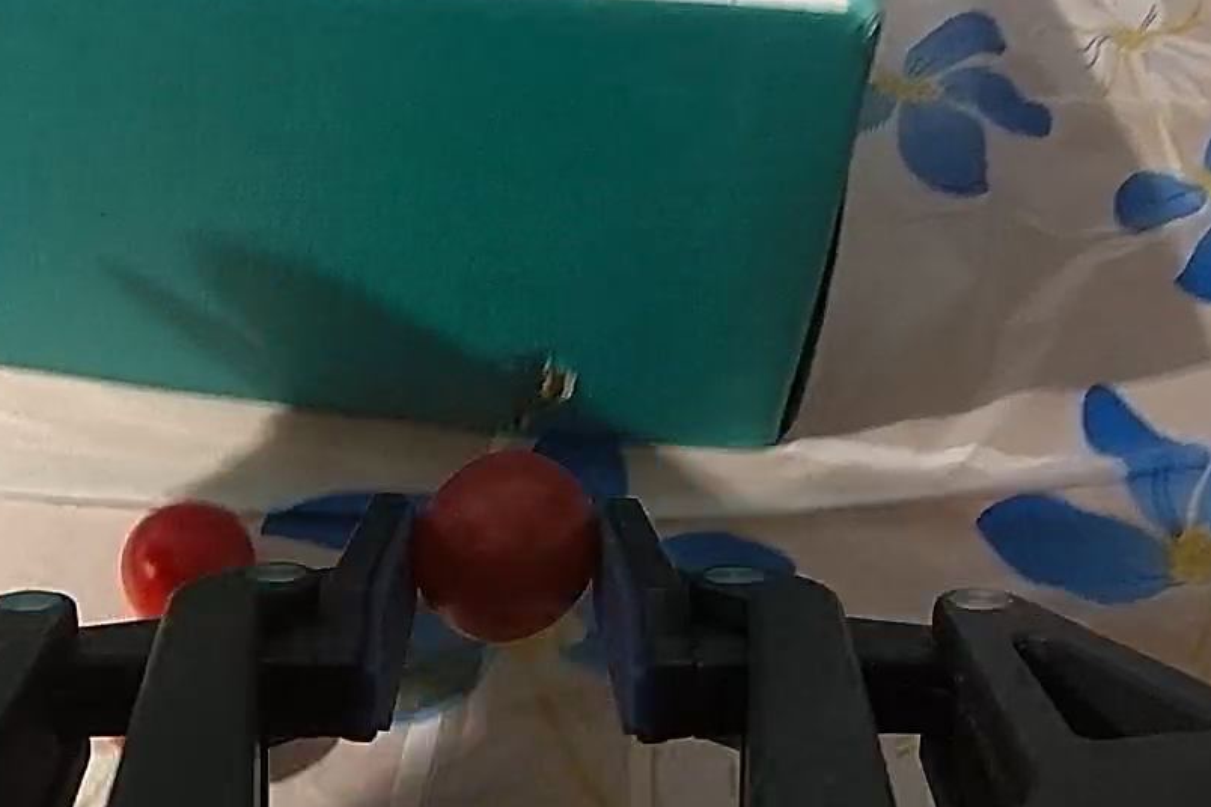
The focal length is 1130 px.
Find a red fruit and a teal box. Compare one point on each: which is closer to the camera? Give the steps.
Red fruit: pixel (506, 542), depth ≈ 12.6 cm
Teal box: pixel (549, 128), depth ≈ 18.7 cm
Comparison: 12.6 < 18.7
Closer: red fruit
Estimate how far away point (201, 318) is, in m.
0.232
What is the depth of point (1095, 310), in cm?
26.9
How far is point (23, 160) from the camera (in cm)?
20.7
